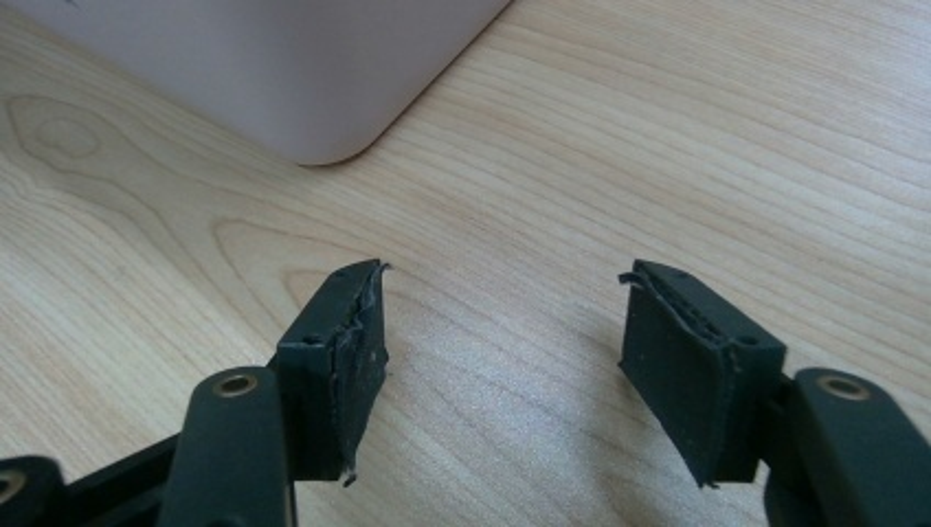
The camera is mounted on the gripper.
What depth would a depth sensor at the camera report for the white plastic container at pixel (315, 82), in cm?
around 11.2 cm
